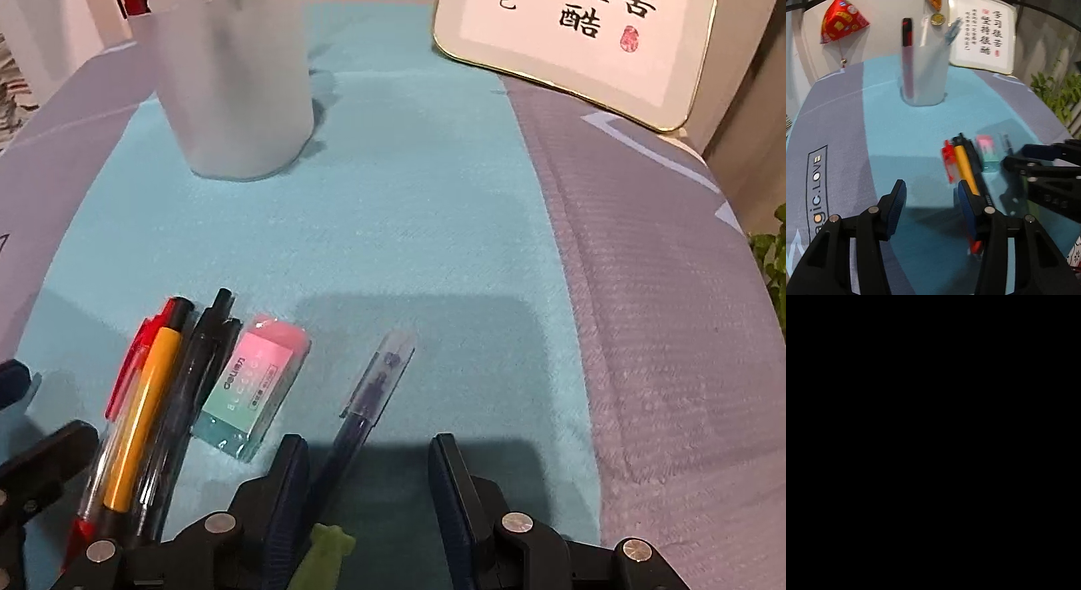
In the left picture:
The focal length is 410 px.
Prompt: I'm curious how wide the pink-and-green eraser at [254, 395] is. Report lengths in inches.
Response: My estimate is 0.9 inches.

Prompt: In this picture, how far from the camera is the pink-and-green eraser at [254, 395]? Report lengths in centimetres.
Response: I'd estimate 12.3 centimetres.

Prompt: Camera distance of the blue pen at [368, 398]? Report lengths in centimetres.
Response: 13.3 centimetres or so.

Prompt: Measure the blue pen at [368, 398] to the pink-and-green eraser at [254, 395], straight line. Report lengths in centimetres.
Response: That's roughly 3.6 centimetres.

